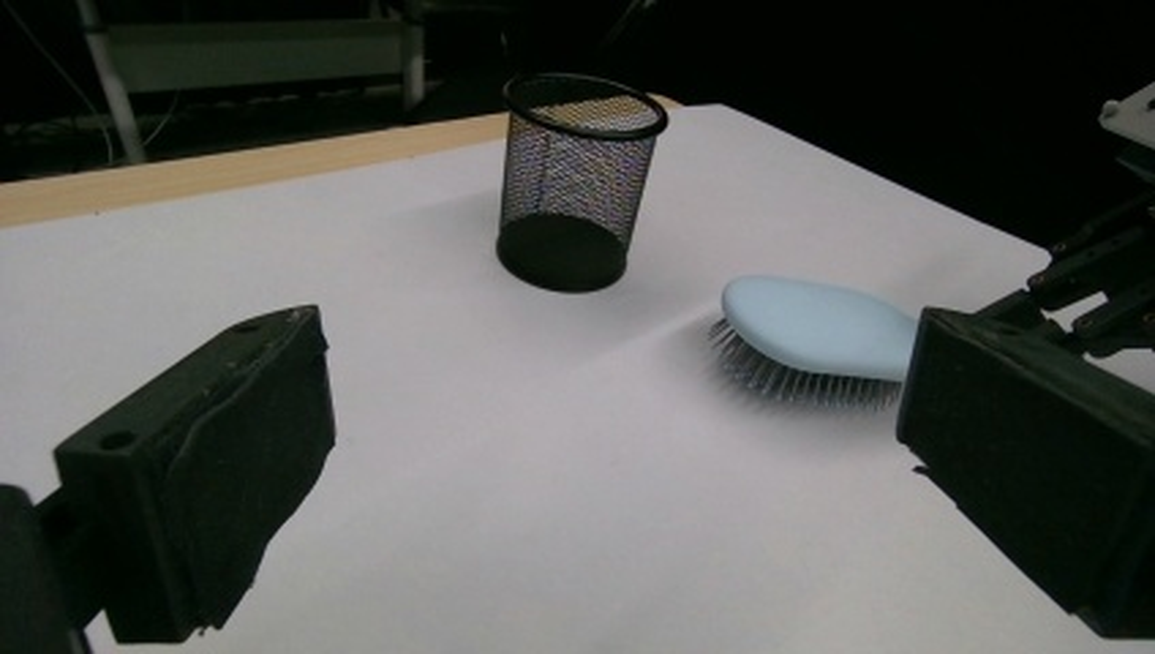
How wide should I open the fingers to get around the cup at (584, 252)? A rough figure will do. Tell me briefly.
Edge to edge, the cup at (584, 252) spans 76 mm.

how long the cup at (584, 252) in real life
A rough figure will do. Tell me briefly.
The longest visible dimension of the cup at (584, 252) is 129 mm.

